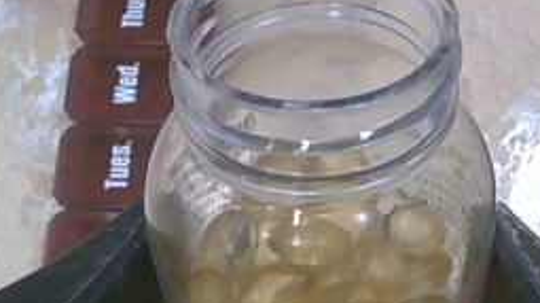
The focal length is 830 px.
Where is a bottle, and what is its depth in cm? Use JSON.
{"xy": [320, 195], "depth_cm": 9.7}
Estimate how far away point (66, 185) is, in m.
0.255
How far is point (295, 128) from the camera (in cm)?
9.0
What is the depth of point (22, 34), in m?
0.299
